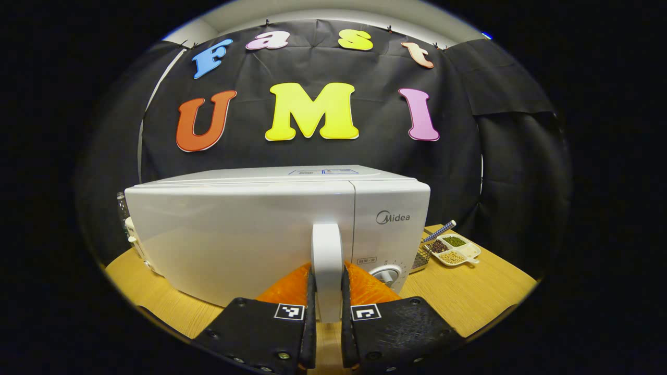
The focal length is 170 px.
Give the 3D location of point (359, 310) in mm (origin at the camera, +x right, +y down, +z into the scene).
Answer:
(13, 68, 61)

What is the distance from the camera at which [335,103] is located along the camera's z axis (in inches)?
21.58

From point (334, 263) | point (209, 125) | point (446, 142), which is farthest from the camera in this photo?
point (446, 142)

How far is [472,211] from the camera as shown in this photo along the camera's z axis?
556 mm

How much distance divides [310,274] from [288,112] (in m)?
0.589

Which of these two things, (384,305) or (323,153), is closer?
(384,305)

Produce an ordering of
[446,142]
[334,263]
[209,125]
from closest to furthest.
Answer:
[334,263] → [209,125] → [446,142]

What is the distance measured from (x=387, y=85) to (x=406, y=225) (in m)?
0.714

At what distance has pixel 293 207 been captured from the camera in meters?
0.117

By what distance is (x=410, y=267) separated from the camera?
14.3 centimetres

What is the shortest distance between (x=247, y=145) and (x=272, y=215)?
20.13 inches

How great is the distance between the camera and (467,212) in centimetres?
56.8

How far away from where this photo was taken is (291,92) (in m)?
0.515

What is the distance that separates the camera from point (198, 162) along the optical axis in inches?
18.65

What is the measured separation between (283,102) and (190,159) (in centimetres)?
43.7

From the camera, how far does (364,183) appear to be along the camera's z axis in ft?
0.420

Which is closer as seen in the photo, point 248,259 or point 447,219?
point 248,259

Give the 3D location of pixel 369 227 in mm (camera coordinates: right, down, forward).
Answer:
(29, 34, 126)

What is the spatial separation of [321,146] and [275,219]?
0.484 m

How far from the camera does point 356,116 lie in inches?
22.14

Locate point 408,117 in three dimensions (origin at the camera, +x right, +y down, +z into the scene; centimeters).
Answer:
(30.9, -33.4, 57.1)

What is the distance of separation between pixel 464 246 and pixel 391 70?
2.715ft
